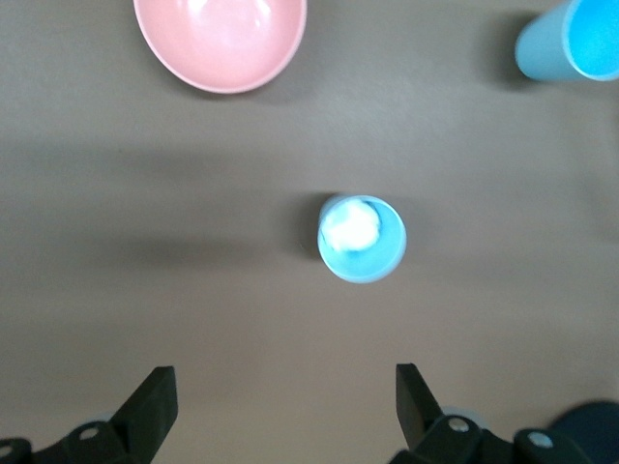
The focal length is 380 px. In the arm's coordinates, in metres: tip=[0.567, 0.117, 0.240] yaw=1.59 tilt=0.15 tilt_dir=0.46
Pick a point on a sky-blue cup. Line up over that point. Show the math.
Sky-blue cup: pixel (364, 266)
Where the gripper would land: (284, 232)
Gap right in the picture ≈ 0.078 m
Gap up in the picture ≈ -0.023 m
Picture right, in the arm's axes = (cos(yaw), sin(yaw)) = (cos(1.59), sin(1.59)) = (-0.019, 1.000)
Picture up, in the arm's axes = (-sin(yaw), cos(yaw)) = (-1.000, -0.019)
Move = gap right × picture right + gap up × picture up = 0.078 × (-0.019, 1.000) + (-0.023) × (-1.000, -0.019) = (0.022, 0.078) m
Goal = tip + move = (0.567, 0.117) + (0.022, 0.078) = (0.589, 0.195) m
Distance to move = √(0.022² + 0.078²) = 0.081 m
Already lined up (within 0.02 m)? 0.081 ≥ 0.02, so no
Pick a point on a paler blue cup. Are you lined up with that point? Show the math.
Paler blue cup: pixel (551, 36)
Where the gripper would land: (284, 232)
Gap right in the picture ≈ 0.232 m
Gap up in the picture ≈ 0.181 m
Picture right, in the arm's axes = (cos(yaw), sin(yaw)) = (cos(1.59), sin(1.59)) = (-0.019, 1.000)
Picture up, in the arm's axes = (-sin(yaw), cos(yaw)) = (-1.000, -0.019)
Move = gap right × picture right + gap up × picture up = 0.232 × (-0.019, 1.000) + 0.181 × (-1.000, -0.019) = (-0.185, 0.229) m
Goal = tip + move = (0.567, 0.117) + (-0.185, 0.229) = (0.382, 0.346) m
Distance to move = √((-0.185)² + 0.229²) = 0.294 m
Lined up (within 0.02 m)? 0.294 ≥ 0.02, so no
